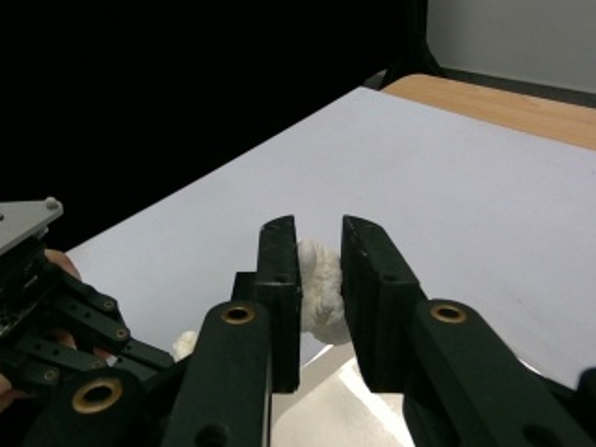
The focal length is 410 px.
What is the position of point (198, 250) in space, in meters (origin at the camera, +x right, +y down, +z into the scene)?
(-0.102, 0.028, 0.410)

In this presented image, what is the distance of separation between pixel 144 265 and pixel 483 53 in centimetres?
134.5

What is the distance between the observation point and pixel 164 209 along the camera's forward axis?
0.489m

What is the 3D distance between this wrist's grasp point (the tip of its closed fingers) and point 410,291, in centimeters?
3.8

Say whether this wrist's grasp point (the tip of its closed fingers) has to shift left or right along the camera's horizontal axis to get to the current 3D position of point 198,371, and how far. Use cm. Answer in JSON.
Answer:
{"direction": "left", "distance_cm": 1.9}

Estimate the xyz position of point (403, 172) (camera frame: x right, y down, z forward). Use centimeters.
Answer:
(10.5, -5.1, 41.1)

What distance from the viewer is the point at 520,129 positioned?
17.07 inches

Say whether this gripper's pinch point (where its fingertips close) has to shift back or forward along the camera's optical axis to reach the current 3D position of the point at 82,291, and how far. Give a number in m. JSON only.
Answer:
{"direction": "forward", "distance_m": 0.124}

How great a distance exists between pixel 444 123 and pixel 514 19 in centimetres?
105.8

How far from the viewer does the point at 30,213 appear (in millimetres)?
206

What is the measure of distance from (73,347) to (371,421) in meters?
0.181

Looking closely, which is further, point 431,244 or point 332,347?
point 431,244

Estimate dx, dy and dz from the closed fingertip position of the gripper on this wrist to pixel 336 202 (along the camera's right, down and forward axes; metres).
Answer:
(0.033, -0.030, 0.293)

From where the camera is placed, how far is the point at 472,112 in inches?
19.02

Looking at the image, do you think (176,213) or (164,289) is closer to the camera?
(164,289)

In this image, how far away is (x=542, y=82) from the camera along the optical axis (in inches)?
49.56

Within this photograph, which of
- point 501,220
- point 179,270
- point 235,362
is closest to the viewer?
point 235,362

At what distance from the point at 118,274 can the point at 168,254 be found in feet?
0.186

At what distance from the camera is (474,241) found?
320 mm

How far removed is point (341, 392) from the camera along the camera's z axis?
10.06 inches

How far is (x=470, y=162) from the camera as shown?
0.391m

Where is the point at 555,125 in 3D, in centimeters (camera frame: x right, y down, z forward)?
(26.5, -10.1, 42.4)

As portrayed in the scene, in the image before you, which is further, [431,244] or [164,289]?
[164,289]

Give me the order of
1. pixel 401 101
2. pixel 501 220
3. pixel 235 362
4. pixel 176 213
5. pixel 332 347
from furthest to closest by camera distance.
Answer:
pixel 401 101, pixel 176 213, pixel 501 220, pixel 332 347, pixel 235 362

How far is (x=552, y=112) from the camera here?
44.3 centimetres

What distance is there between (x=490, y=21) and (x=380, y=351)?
150.2cm

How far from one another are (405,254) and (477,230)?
0.060 metres
